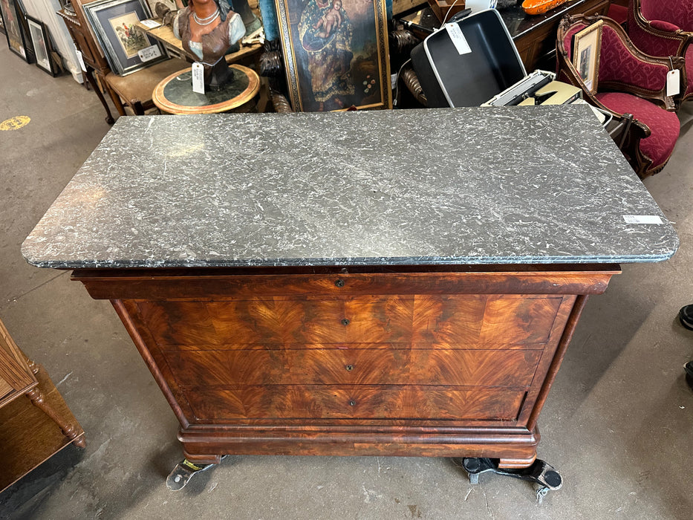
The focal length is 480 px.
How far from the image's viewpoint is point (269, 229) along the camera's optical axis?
1.08m

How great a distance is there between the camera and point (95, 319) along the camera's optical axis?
7.47ft

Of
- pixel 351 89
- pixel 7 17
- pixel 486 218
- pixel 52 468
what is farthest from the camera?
pixel 7 17

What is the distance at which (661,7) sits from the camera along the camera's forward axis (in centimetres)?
302

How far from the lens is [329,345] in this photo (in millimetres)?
1296

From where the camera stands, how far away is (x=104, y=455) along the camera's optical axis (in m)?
1.78

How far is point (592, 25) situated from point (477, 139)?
70.6 inches

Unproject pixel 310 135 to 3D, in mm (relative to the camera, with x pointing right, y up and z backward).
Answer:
(-107, 365, -1395)

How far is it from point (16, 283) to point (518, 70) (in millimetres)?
2753

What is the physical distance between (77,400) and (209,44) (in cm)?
168

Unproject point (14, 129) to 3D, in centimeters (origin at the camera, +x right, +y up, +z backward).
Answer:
(-257, 101, -368)

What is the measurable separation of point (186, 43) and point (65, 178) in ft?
4.93

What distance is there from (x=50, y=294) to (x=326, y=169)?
1.89 meters

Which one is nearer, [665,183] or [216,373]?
[216,373]

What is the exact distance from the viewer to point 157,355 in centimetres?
134

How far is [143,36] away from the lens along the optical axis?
3.13 meters

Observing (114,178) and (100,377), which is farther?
(100,377)

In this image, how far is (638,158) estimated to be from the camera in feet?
8.24

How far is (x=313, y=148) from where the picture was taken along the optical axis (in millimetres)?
1345

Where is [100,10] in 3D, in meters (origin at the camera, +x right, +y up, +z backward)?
(-1.52, 1.55, -2.95)

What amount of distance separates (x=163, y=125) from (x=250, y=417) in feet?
3.14

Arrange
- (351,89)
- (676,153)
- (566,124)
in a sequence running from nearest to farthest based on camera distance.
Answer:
(566,124) < (351,89) < (676,153)

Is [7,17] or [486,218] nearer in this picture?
[486,218]
